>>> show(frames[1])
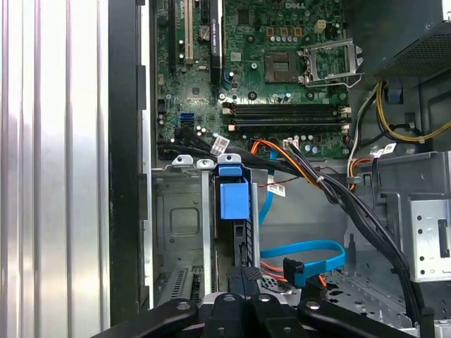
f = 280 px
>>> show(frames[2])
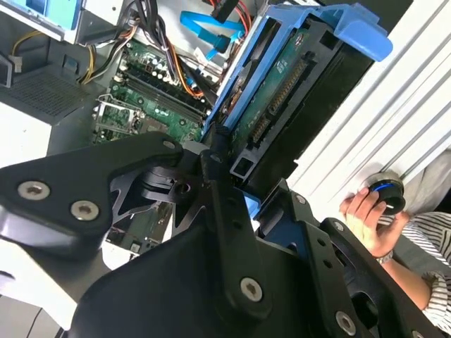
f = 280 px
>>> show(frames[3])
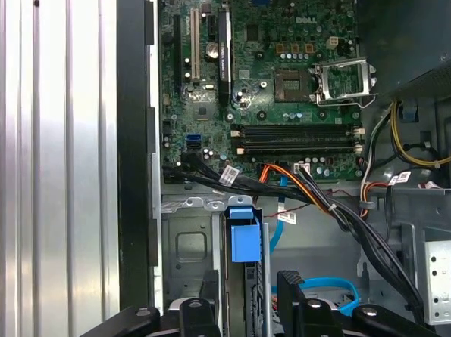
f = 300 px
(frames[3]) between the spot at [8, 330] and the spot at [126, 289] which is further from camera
spot at [8, 330]

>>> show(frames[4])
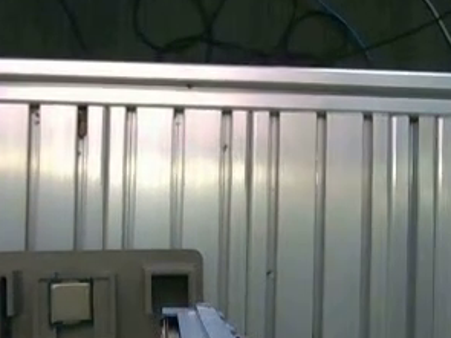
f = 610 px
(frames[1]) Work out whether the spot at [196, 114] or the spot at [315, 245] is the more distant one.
spot at [196, 114]

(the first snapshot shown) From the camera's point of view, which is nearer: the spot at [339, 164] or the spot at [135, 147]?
spot at [135, 147]

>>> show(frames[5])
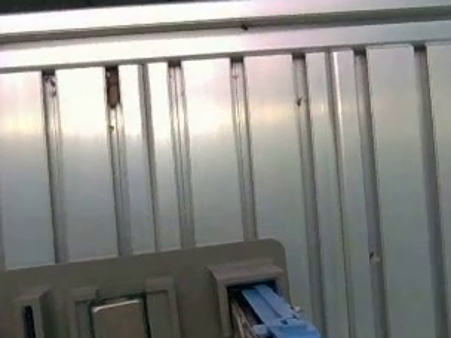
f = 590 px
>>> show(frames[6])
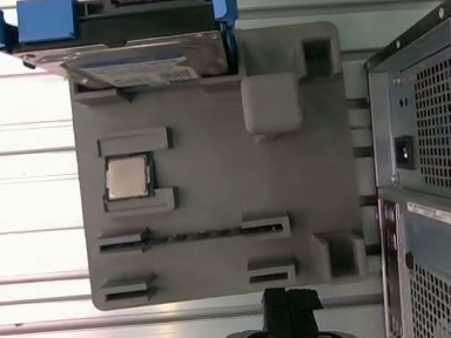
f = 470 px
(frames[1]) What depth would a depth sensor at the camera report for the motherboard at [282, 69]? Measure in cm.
35.7

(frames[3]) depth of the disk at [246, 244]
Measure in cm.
21.5

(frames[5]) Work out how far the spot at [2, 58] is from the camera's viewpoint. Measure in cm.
36.2

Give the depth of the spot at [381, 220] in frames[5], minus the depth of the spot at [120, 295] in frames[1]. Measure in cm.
20.4

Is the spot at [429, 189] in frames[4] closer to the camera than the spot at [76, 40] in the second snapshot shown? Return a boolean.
false

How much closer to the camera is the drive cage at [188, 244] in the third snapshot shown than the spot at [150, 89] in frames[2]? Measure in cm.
5.8

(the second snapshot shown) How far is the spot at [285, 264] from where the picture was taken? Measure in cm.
8.7

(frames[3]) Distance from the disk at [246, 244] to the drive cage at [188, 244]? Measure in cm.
16.6

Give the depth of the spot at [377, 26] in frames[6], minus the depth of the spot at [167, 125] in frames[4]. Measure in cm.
-14.2

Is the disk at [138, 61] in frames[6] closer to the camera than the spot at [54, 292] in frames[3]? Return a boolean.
true

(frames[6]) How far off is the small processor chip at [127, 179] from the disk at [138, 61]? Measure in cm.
12.7

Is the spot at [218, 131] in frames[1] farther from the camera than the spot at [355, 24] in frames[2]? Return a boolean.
true

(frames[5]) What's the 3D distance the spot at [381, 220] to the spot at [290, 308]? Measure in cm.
14.3

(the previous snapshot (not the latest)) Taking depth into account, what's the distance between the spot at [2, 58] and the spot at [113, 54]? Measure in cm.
7.0

